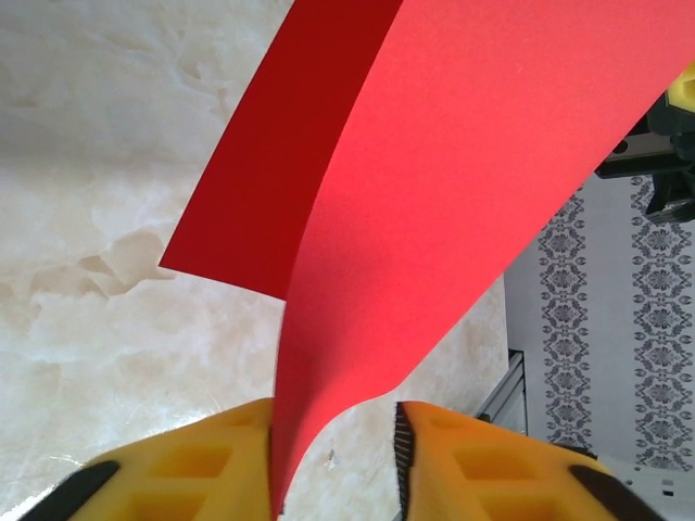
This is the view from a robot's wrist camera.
Work out how far the point at (x=29, y=192) is from the camera's viewpoint.
Answer: About 17.1 centimeters.
Work out how far the point at (x=550, y=376) is from the camera's viewpoint.
Answer: About 74.8 centimeters.
Work out how far the point at (x=366, y=505) is from the camera's viewpoint.
Answer: About 36.2 centimeters.
Work out how far the point at (x=651, y=433) is from the camera's viewpoint.
Answer: About 67.0 centimeters.
Work out how far the point at (x=590, y=262) is from the camera's viewpoint.
Answer: About 67.7 centimeters.
Work out how far the point at (x=252, y=430) is from the camera's viewpoint.
Answer: About 7.4 centimeters.
For this image, is the point at (x=324, y=502) less than 16 centimeters away from the camera? Answer yes or no.
Answer: No.
